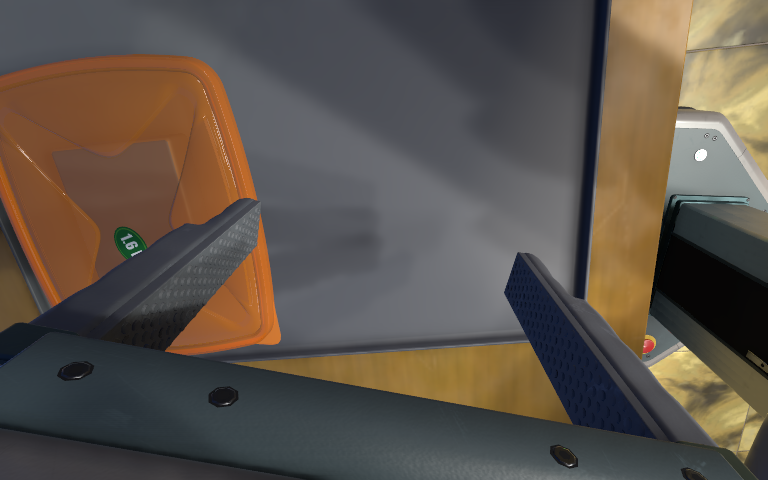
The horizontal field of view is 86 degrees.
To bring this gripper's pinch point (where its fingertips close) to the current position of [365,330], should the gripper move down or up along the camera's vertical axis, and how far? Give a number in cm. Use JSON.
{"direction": "down", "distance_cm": 6.5}

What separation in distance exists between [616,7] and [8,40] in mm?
360

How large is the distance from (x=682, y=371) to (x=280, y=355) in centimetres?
135.1

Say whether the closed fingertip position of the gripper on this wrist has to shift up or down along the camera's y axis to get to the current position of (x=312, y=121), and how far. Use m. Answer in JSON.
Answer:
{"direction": "up", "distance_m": 0.079}

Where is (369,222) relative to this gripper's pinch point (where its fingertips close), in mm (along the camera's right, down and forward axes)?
(-11, -16, 75)

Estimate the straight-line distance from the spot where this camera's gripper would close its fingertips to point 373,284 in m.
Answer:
0.097

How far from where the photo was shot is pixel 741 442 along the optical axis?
1.309 m

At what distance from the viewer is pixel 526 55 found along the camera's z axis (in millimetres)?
244

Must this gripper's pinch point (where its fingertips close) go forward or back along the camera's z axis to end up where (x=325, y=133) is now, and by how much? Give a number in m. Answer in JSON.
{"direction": "forward", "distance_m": 0.055}

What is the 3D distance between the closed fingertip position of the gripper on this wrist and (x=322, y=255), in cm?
9.7

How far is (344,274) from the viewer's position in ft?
0.979

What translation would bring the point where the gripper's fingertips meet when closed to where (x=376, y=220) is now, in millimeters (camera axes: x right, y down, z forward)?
(-6, -18, 75)

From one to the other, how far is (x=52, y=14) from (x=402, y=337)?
0.996ft

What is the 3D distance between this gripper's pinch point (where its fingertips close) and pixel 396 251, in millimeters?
83

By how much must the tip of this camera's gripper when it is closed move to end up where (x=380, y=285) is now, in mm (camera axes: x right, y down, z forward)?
(-4, 29, 92)

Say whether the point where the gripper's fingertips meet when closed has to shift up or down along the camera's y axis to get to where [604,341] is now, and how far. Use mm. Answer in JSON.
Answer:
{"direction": "down", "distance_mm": 29}

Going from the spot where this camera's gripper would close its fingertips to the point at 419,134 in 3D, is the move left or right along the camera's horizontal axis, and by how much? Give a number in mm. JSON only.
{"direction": "right", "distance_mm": 21}

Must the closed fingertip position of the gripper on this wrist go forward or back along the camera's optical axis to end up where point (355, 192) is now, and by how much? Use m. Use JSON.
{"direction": "forward", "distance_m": 0.068}

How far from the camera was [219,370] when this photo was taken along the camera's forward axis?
7.4 centimetres

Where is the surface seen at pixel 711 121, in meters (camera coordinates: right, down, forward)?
(0.573, -0.207, 0.722)
